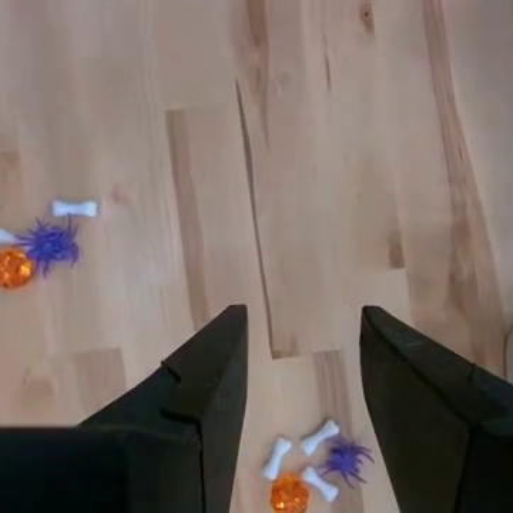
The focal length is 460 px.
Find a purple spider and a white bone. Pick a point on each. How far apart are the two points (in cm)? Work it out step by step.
Purple spider: pixel (49, 241), depth ≈ 26.6 cm
White bone: pixel (282, 443), depth ≈ 27.4 cm
Gap in the image plane ≈ 18.1 cm
Depth gap = 27.4 - 26.6 = 0.8 cm
Straight-line distance = √(gap in the image plane² + depth gap²) = √(18.1² + 0.8²) = 18.1 cm
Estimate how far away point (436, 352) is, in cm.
8.1
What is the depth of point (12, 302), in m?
0.268
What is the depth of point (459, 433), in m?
0.063
